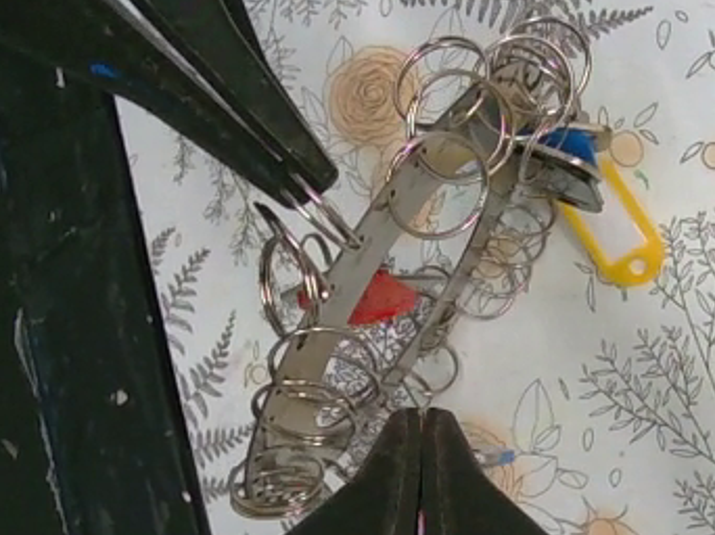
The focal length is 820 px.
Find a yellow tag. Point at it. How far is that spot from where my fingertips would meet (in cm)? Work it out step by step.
Where the fingertips would meet: at (423, 430), depth ≈ 14.9 cm
Yellow tag: at (624, 243), depth ≈ 28.0 cm
Ahead = object depth - fingertip depth = 28.0 - 14.9 = 13.1 cm
Right of the fingertips ≈ 6.7 cm
Down from the fingertips ≈ -4.7 cm
Total distance = √(ahead² + right² + down²) = √(13.1² + 6.7² + (-4.7)²) = 15.4 cm
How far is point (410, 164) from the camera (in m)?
0.176
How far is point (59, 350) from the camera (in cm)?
35.6
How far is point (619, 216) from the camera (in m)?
0.281
